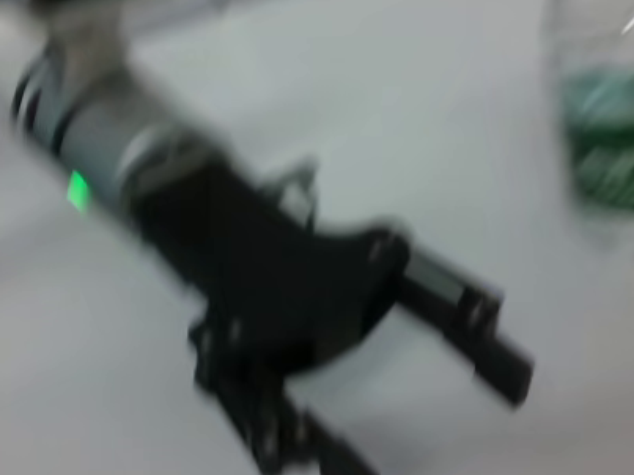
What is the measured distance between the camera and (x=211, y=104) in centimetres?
66.7

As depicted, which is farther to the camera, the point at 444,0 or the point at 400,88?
the point at 444,0

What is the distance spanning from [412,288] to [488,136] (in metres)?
0.254

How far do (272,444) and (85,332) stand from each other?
0.803 feet

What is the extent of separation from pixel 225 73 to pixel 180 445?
351 mm

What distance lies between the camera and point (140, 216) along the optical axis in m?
0.337

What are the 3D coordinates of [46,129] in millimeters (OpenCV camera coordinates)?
(-106, -42, 370)

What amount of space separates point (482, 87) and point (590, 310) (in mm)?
212

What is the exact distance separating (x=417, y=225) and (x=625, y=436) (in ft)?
0.551

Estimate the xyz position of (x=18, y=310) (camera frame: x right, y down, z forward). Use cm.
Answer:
(-16.8, 4.1, 53.4)

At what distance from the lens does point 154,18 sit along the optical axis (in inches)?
31.30

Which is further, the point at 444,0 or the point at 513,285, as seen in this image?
the point at 444,0

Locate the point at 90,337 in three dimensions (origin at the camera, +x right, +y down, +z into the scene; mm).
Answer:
(-119, 52, 499)

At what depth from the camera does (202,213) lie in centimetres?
33.0

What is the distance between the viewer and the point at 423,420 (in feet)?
1.314

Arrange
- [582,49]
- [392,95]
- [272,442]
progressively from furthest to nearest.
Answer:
[392,95] > [582,49] > [272,442]

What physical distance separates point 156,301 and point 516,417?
20.8cm

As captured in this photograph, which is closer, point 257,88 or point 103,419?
point 103,419

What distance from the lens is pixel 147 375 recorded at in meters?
0.465

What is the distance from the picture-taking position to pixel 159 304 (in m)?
0.506

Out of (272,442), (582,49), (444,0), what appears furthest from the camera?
(444,0)

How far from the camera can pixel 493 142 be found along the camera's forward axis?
1.789ft

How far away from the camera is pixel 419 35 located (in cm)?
66.9
